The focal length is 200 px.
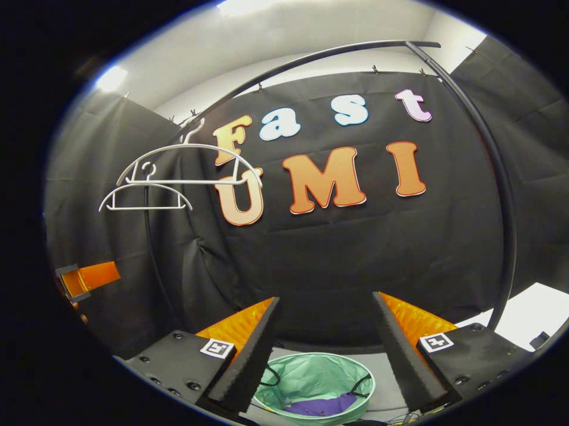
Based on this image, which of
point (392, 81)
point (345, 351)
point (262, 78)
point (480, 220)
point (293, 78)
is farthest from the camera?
point (293, 78)

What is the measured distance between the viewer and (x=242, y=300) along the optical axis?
1.212 m

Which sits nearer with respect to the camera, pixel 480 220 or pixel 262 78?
pixel 262 78

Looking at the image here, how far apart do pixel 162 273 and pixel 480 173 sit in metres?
1.969

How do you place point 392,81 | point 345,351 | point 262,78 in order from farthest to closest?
point 345,351 > point 392,81 > point 262,78

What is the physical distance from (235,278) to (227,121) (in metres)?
1.208

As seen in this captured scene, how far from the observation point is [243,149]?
1.069 meters

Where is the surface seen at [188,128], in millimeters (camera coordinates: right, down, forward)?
(-279, -263, 432)

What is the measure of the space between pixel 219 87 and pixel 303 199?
56.44 inches

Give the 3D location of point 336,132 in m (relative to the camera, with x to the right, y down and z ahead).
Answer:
(0.255, -0.479, 0.881)

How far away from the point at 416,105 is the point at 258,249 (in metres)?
1.346

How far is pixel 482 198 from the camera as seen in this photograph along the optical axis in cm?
61.3

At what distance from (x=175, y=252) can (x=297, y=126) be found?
110.0 cm

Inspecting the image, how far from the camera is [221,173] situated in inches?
44.26

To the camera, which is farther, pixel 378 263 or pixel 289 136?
pixel 289 136

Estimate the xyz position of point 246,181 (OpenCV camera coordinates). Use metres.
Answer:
(-0.223, -0.200, 1.061)

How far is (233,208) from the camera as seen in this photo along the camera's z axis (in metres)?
1.107

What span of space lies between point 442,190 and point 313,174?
26.83 inches

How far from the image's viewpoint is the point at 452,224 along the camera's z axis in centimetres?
69.2

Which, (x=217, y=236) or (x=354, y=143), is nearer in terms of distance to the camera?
(x=354, y=143)

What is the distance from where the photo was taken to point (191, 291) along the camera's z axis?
1.010 metres

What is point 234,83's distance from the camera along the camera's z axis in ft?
4.044

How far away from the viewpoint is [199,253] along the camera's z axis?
1.183m
